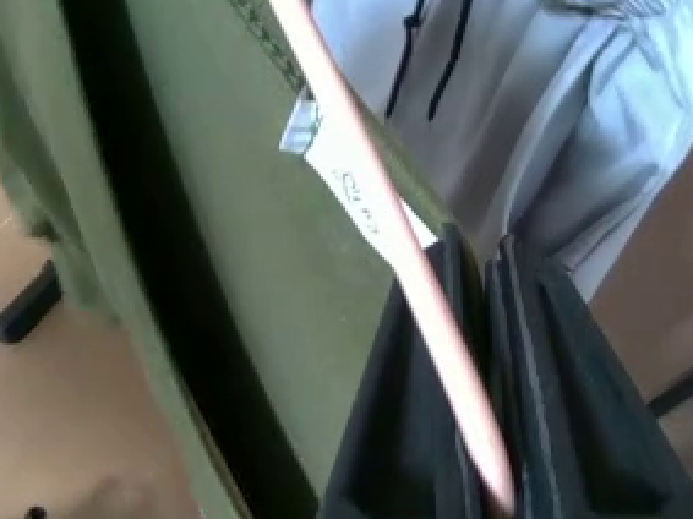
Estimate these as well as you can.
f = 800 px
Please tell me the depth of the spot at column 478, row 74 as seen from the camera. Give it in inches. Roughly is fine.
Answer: 18
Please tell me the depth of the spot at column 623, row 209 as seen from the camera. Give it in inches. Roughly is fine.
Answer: 14
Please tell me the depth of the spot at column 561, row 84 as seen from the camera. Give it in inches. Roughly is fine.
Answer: 14
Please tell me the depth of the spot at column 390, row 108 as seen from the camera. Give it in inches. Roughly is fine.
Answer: 24
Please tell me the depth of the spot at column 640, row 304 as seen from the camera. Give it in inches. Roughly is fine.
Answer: 39
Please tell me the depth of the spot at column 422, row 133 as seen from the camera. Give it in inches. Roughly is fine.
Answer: 22
